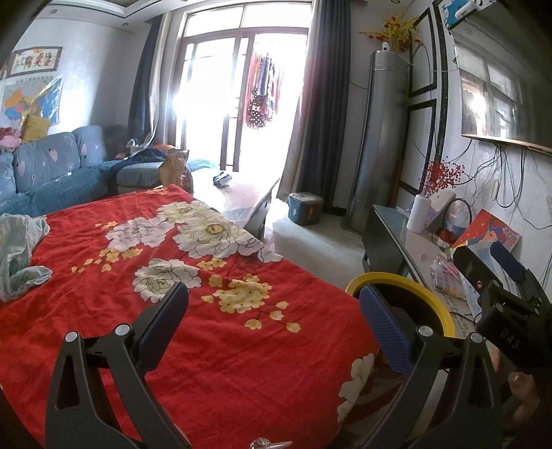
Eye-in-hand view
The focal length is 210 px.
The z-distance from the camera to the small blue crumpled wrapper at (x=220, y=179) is 134.6 centimeters.
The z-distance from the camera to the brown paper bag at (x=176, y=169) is 101.0 centimeters.
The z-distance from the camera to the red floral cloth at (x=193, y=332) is 21.3 centimeters.
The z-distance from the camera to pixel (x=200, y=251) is 37.3 centimeters.
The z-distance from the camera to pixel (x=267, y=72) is 233.7 centimeters.
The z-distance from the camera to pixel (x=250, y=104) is 272.7 centimeters.
